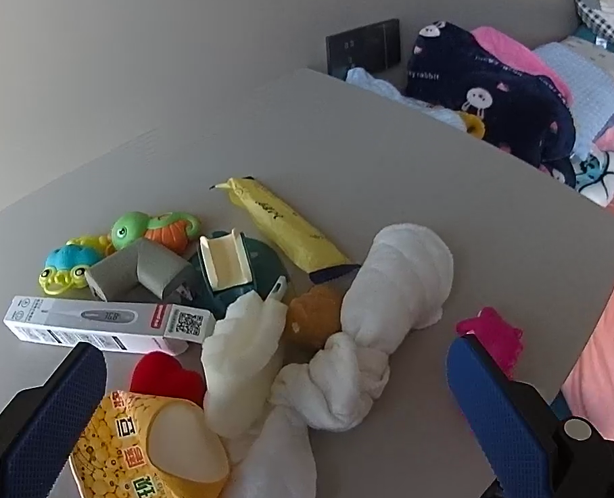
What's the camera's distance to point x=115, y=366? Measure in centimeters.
25.6 centimeters

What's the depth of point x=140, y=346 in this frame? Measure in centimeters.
25.4 centimeters

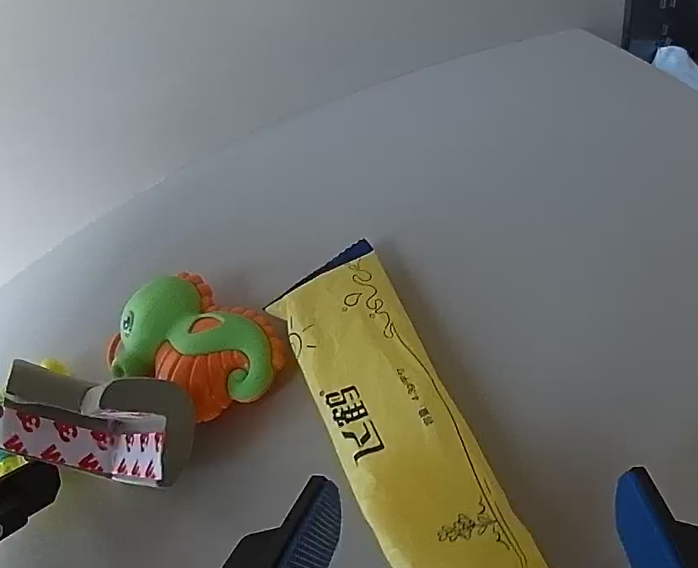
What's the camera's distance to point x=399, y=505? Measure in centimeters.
12.4 centimeters

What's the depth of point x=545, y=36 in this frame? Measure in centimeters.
32.8 centimeters

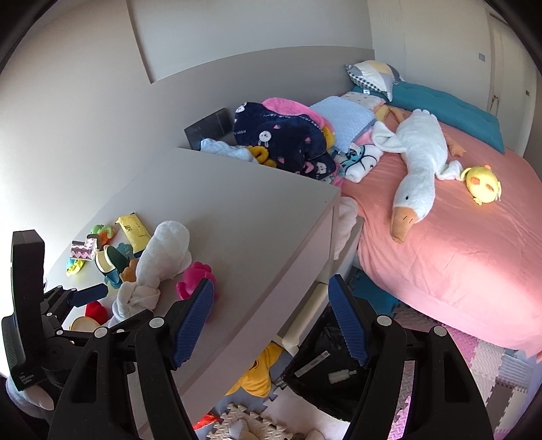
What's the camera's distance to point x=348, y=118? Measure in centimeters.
75.6 centimeters

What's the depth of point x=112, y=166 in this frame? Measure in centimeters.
41.2 centimeters

